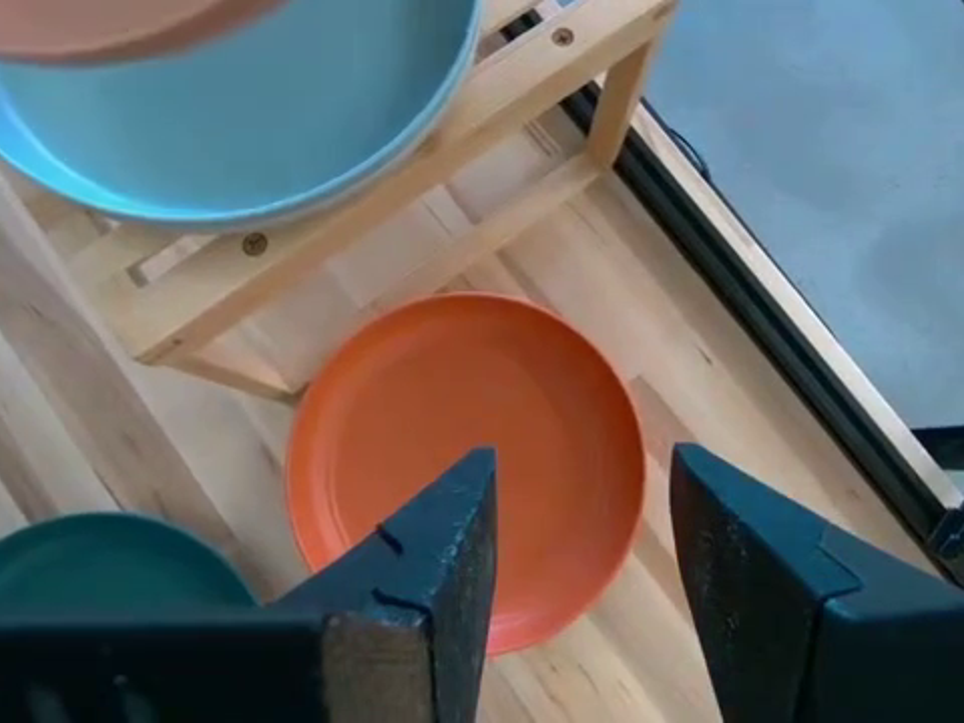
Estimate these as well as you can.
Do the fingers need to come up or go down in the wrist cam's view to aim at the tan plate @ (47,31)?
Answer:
up
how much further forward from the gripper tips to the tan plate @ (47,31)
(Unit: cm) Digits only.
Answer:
7.0
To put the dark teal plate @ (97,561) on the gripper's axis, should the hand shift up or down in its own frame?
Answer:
down
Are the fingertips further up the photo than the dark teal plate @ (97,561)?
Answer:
yes
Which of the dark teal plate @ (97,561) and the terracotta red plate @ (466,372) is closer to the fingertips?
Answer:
terracotta red plate
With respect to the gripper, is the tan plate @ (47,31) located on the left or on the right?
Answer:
left
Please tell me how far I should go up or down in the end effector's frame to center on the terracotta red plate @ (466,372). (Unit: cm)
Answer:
down by 8.5
